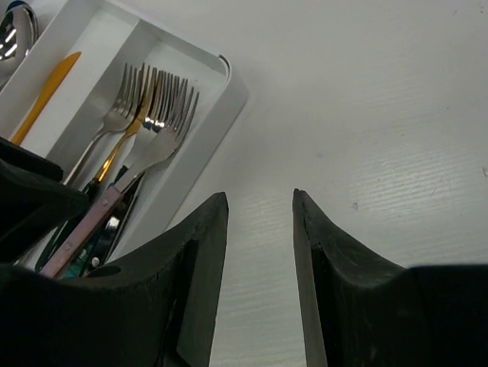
If you want to line up with the spoon seen at (18, 28), is it a left or a right move? Left
how much further does the gripper need to advance to be level with the spoon seen at (18, 28)
Give it in cm. 22.5 centimetres
